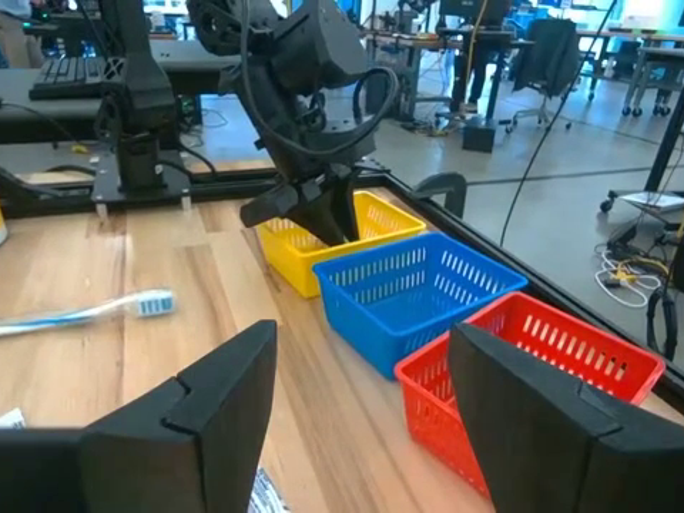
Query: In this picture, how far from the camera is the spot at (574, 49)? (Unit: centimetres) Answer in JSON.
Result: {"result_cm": 415.9}
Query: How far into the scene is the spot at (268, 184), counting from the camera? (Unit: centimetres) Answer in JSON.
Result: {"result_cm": 69.2}
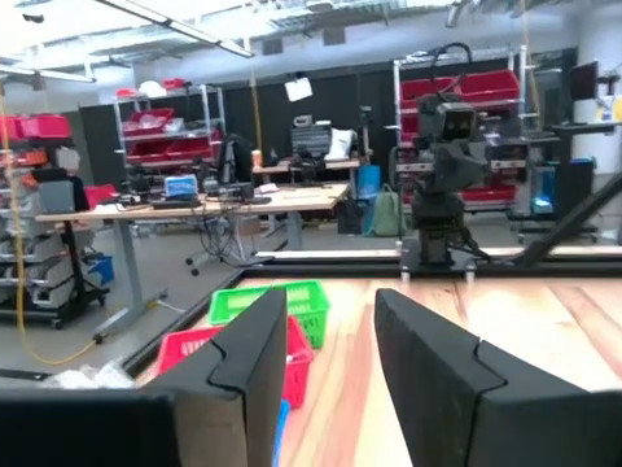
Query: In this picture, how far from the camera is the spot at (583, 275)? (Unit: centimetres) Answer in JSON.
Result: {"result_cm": 69.5}
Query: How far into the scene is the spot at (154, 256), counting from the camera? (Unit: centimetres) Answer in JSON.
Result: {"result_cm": 433.1}
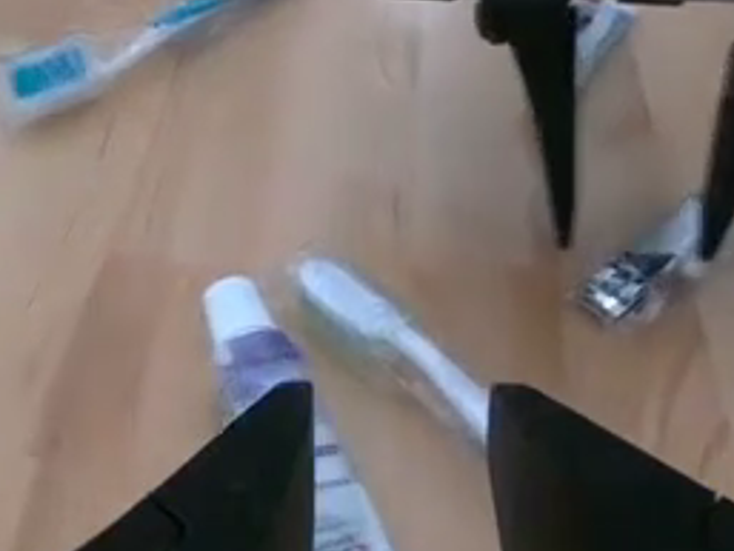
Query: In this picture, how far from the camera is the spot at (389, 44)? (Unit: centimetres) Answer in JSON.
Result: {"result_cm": 37.6}
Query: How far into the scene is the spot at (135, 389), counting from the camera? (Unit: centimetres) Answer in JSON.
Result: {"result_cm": 24.8}
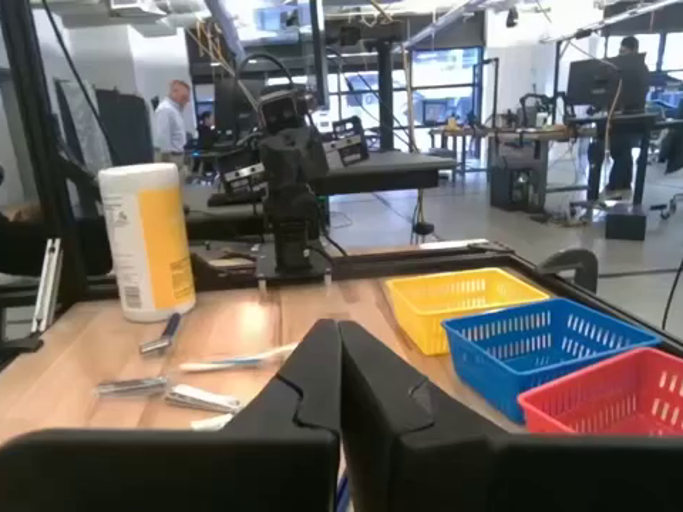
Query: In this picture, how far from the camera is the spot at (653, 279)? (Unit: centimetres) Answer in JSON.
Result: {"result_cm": 301.1}
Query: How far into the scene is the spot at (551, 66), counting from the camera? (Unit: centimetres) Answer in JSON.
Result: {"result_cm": 490.3}
